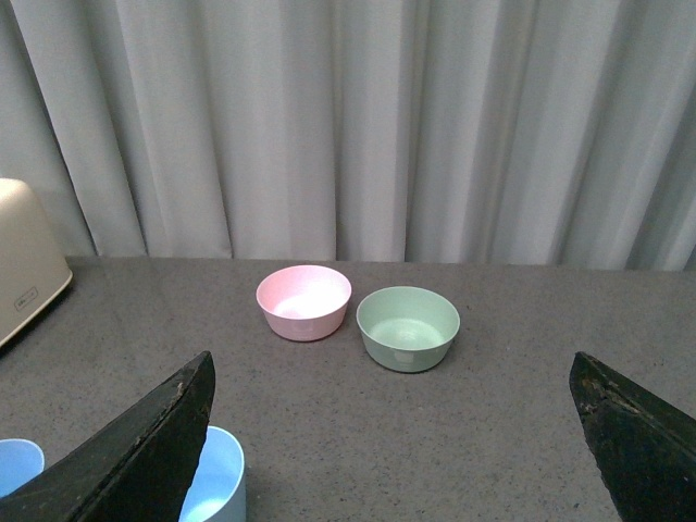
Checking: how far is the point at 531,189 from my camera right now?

67 centimeters

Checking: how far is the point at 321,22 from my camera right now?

54 centimeters

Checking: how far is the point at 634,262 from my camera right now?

73 centimeters

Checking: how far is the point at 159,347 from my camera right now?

53 centimeters

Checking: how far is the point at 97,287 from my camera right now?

64 centimeters

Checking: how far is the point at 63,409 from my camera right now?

45 centimeters

